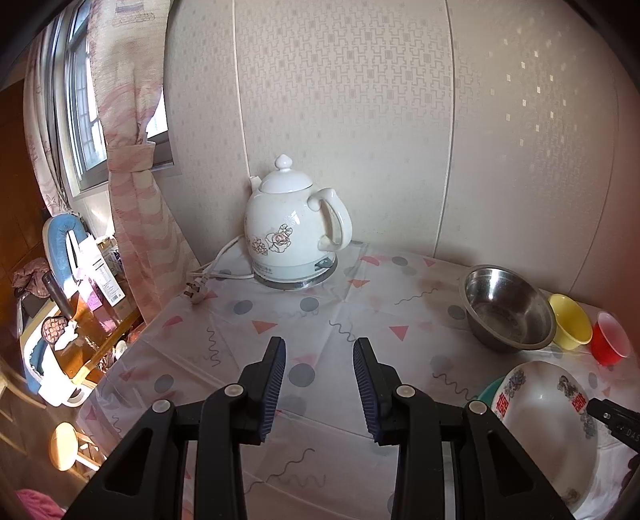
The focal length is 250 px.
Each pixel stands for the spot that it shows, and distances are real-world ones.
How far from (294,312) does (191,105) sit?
1.697ft

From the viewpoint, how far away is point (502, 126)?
0.852 feet

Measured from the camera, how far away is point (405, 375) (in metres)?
0.263

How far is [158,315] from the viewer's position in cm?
35.4

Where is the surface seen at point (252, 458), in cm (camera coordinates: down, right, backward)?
(17.7, -6.5, -19.0)

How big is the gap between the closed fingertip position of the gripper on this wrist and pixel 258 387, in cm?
5.5

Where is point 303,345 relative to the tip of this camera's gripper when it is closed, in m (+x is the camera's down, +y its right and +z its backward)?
(0.049, -0.018, -0.176)

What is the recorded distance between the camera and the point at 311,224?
0.346m

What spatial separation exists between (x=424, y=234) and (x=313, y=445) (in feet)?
1.324

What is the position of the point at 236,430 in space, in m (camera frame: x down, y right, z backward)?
(0.048, -0.026, -0.064)

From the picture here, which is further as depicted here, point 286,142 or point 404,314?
point 286,142

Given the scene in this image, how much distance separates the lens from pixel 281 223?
1.096ft

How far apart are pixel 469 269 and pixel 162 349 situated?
47.8 cm

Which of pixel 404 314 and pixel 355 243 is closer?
pixel 404 314

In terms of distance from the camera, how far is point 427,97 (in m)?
0.286

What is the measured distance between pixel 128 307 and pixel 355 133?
2.993ft

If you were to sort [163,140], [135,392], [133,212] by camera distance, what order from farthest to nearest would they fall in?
[163,140] > [133,212] > [135,392]

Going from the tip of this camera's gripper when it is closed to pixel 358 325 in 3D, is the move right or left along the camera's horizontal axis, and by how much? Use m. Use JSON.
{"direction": "right", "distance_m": 0.055}

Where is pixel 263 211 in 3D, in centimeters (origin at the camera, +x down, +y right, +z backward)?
(-9.8, -7.8, -33.7)

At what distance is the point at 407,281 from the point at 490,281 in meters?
0.148

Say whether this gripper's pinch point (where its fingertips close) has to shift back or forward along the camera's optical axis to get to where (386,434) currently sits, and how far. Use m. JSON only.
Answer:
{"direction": "back", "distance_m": 0.066}

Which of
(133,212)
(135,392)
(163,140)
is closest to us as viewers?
(135,392)

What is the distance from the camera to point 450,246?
1.416ft

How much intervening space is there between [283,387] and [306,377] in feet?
0.095

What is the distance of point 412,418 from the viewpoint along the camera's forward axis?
0.063m

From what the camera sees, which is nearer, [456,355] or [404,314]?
[456,355]

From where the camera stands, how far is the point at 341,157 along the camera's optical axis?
0.404m
